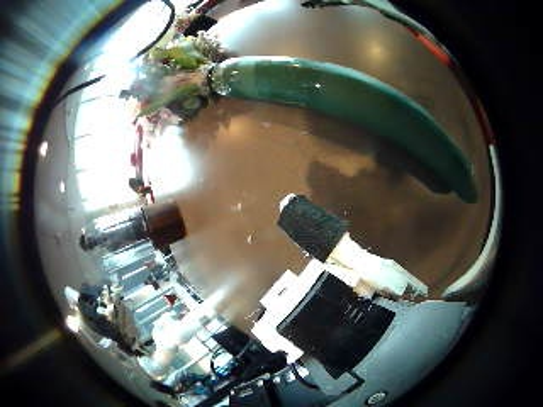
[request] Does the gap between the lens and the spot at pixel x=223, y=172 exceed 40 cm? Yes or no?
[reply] No
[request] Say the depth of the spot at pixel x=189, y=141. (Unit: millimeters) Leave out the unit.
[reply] 197
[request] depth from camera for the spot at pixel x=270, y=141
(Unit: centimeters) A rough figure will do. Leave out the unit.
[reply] 11
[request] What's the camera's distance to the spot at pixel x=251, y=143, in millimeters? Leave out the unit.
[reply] 126
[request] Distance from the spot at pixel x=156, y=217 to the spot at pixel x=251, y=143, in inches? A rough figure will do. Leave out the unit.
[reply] 11
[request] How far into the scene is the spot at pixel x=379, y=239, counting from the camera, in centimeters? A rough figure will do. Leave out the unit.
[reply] 8
